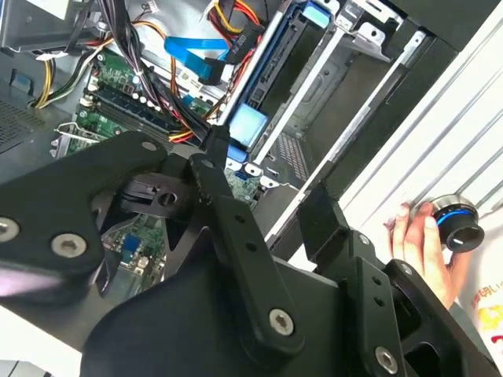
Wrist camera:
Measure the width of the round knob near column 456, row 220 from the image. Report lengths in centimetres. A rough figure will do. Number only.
5

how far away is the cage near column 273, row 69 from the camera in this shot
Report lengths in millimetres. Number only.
210

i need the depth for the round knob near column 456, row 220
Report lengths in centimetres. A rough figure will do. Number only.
40

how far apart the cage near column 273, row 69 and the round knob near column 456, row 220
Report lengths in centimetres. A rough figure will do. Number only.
33

